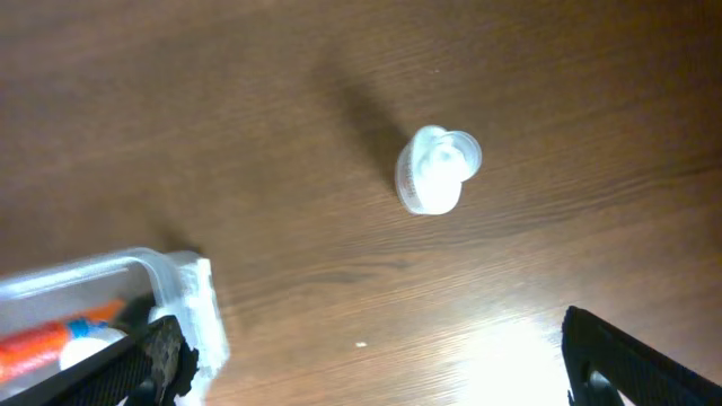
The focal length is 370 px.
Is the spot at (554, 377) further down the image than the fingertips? Yep
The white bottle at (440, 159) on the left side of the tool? Nope
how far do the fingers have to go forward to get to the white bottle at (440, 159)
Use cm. 14.5cm
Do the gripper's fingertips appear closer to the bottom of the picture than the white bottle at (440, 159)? Yep
